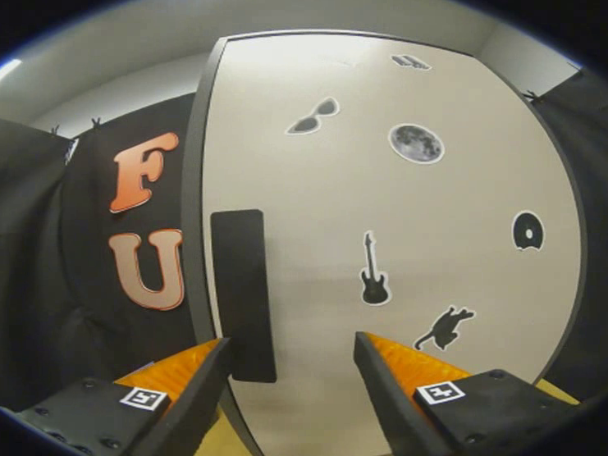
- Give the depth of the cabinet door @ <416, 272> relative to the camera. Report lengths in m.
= 0.199
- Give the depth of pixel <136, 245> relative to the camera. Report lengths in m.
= 0.806
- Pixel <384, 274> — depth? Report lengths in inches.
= 7.8
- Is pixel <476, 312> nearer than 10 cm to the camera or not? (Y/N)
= N
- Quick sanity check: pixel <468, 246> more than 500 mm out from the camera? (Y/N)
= N
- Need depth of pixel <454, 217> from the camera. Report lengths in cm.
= 20.4
